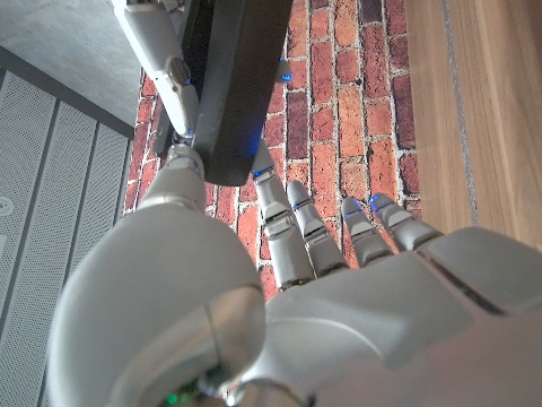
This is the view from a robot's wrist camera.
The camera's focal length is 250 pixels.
Quick one: depth of the stapler at (237, 84), in centimeters? Number only.
Answer: 13.6
Am I right that the point at (62, 18) is closer to the camera than the point at (417, 157), or not? (yes/no)
Answer: no
Measure how much further back the point at (64, 236) is relative to the point at (132, 184). Give it in centimeters. Number only.
Answer: 45.3
does the camera sit more than 50 cm from the point at (25, 158)
(yes/no)
Answer: yes
Is the point at (182, 119) set back farther from the camera than the point at (404, 166)? (yes/no)
Answer: no
